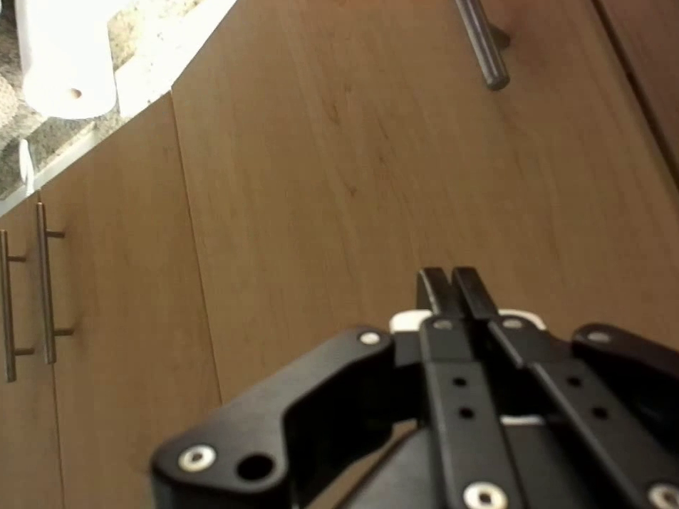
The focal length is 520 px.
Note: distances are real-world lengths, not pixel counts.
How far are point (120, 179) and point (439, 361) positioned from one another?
0.59 meters

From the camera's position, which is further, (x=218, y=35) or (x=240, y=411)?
(x=218, y=35)

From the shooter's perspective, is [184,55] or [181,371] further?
[184,55]

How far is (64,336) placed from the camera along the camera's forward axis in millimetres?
650

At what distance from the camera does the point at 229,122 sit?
50.5 centimetres

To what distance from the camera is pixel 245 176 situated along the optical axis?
19.08 inches

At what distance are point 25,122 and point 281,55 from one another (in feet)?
3.63

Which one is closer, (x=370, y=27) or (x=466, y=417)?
(x=466, y=417)

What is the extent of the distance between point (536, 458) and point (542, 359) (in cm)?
2.6

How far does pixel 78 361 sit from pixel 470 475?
65.1 centimetres

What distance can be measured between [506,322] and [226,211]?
0.40 metres

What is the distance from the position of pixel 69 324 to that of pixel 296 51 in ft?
1.42

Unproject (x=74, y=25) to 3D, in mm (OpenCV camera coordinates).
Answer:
(-495, -429, 1000)

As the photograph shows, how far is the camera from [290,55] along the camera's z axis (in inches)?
18.32

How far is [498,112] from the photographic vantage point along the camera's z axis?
34.1 cm

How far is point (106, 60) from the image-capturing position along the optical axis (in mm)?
1042

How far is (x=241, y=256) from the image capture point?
0.48 metres

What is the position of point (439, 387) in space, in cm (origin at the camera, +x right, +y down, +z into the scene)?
(1.9, 2.4, 9.5)

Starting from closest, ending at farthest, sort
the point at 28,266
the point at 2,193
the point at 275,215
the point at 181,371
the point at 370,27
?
the point at 370,27 < the point at 275,215 < the point at 181,371 < the point at 28,266 < the point at 2,193

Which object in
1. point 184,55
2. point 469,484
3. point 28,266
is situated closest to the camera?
point 469,484

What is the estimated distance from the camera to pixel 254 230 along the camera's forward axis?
0.47m

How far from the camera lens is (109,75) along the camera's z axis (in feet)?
3.42

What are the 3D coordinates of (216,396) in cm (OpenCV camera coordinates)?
(-11.4, 13.2, 49.1)
